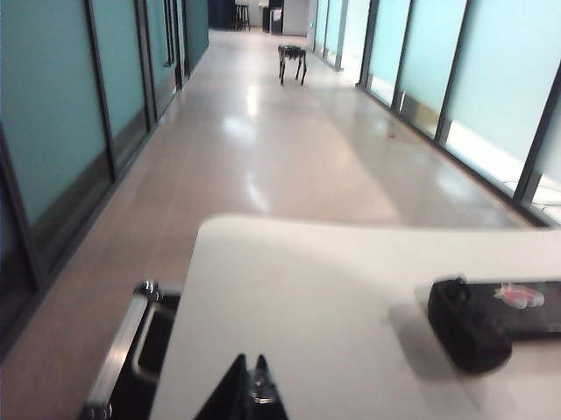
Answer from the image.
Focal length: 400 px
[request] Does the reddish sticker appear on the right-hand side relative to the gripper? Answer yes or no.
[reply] yes
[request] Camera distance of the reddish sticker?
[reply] about 44.1 cm
